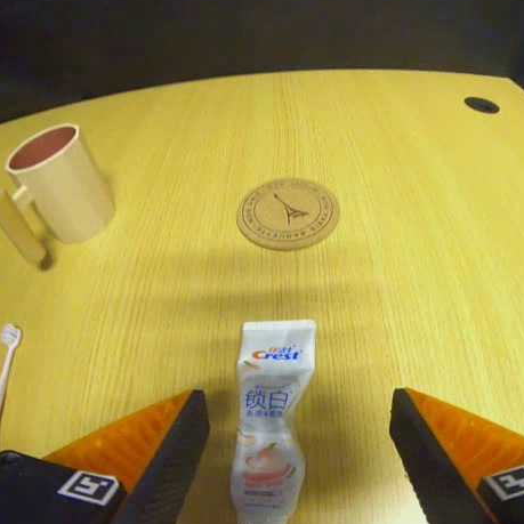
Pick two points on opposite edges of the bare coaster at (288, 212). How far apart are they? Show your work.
Physical size ~ 9.7 cm
Edges: (238, 214), (339, 214)
Size in the image = 339 - 238 = 101 px
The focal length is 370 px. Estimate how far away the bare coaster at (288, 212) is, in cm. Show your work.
Depth = focal length * physical size / size in the image = 370 * 9.7 / 101 = 35.5 cm
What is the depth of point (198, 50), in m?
0.498
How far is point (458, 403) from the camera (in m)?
0.208
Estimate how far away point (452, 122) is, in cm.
45.4
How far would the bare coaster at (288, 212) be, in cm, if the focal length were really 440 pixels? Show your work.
Depth = focal length * physical size / size in the image = 440 * 9.7 / 101 = 42.3 cm
